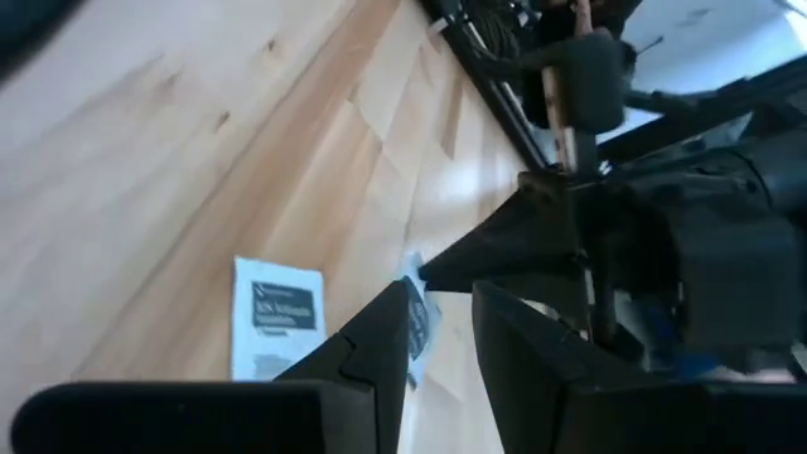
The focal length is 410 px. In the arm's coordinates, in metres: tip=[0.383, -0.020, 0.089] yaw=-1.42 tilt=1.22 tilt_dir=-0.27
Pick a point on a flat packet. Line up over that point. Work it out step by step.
Flat packet: at (279, 314)
Going straight down, the gripper lands at: (241, 385)
Gap right in the image: about 0.008 m
Gap up in the image: about 0.033 m
Image right, in the arm's axes = (cos(yaw), sin(yaw)) = (cos(-1.42), sin(-1.42)) = (0.150, -0.989)
Image up, in the arm's axes = (-sin(yaw), cos(yaw)) = (0.989, 0.150)
Move = gap right * image right + gap up * image up = 0.008 * (0.150, -0.989) + 0.033 * (0.989, 0.150) = (0.034, -0.003) m
Target = tip + move = (0.383, -0.020) + (0.034, -0.003) = (0.417, -0.023) m
Distance to move = sqrt(0.034^2 + (-0.003)^2) = 0.034 m
Already lined up (within 0.02 m)? 0.034 >= 0.02, so no
